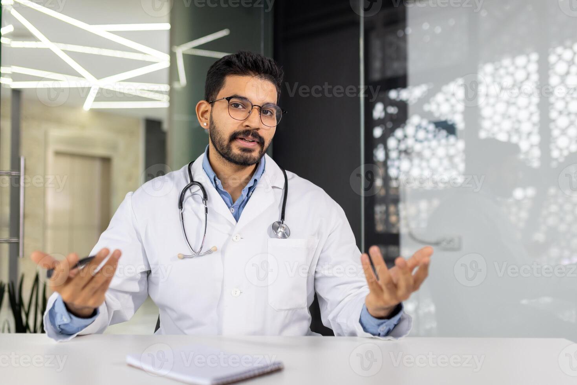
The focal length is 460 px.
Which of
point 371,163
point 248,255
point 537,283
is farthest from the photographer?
point 371,163

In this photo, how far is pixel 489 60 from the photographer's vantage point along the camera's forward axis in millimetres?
2516

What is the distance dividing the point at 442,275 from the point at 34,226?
2.37 m

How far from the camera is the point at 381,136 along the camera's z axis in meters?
2.79

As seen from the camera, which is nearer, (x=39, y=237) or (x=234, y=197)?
(x=234, y=197)

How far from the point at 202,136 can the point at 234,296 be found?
1585 millimetres

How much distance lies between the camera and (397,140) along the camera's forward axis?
108 inches

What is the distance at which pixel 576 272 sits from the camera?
2.30 metres

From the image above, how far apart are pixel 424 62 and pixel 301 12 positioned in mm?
891

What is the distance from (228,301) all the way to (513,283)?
5.50 feet

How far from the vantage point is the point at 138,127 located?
10.0ft

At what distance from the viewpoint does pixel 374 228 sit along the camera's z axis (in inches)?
109

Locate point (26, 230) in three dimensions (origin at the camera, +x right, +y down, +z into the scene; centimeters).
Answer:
(-150, 22, 260)

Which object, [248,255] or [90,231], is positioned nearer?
[248,255]

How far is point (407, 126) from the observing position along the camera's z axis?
2727mm

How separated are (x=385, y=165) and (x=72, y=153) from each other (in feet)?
9.80

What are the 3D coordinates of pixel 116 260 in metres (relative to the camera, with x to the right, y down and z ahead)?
(-0.41, 0.16, 1.10)

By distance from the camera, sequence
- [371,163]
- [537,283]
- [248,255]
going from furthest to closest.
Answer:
[371,163] → [537,283] → [248,255]

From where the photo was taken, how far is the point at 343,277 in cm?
155

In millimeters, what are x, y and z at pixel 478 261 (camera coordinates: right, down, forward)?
(1038, 375, 2492)

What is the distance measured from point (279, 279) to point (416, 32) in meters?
1.89

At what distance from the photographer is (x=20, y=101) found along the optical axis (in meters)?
2.46

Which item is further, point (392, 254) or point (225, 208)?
point (392, 254)
